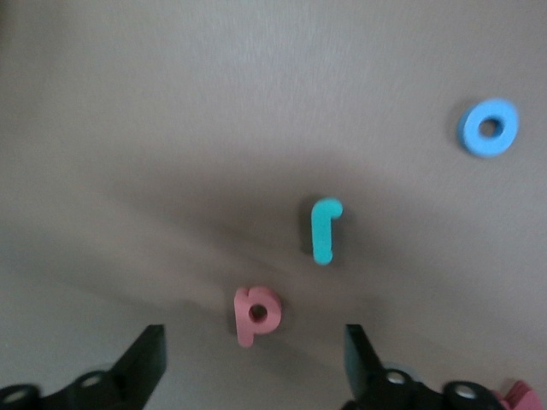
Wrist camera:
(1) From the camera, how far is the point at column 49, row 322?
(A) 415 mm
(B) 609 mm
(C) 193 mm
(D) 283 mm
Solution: (C)
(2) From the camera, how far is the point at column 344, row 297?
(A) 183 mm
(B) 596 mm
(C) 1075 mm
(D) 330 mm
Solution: (A)
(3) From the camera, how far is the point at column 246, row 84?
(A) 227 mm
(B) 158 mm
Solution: (B)
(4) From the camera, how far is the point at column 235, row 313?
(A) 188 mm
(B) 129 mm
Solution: (A)
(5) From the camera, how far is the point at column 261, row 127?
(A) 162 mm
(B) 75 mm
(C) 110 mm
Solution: (A)
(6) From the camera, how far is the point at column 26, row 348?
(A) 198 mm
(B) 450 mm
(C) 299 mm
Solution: (A)
